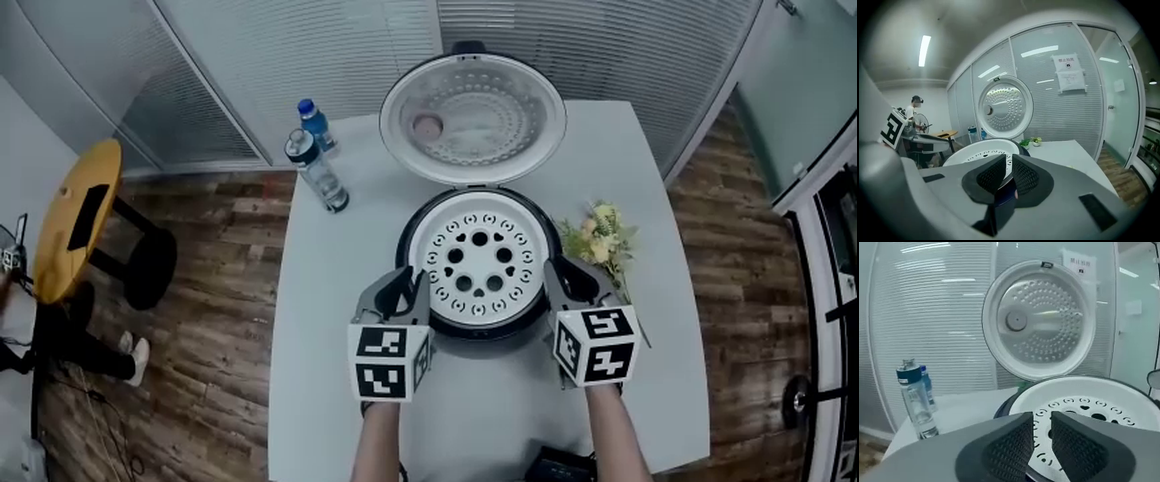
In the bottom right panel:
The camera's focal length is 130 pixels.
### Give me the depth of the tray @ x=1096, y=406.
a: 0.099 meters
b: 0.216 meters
b: 0.216 meters

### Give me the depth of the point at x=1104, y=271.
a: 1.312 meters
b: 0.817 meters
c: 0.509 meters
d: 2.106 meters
b: 0.817 meters

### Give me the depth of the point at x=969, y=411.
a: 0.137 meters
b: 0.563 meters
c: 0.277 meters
b: 0.563 meters

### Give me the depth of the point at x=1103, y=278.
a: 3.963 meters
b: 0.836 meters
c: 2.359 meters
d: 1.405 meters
b: 0.836 meters

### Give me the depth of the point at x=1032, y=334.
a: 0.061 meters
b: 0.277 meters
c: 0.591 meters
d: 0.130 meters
b: 0.277 meters

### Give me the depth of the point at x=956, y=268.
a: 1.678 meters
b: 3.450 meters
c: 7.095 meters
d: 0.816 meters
d: 0.816 meters

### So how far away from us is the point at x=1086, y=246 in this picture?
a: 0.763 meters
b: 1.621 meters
a: 0.763 meters

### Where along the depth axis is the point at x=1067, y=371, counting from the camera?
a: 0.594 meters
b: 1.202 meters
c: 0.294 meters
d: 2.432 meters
c: 0.294 meters

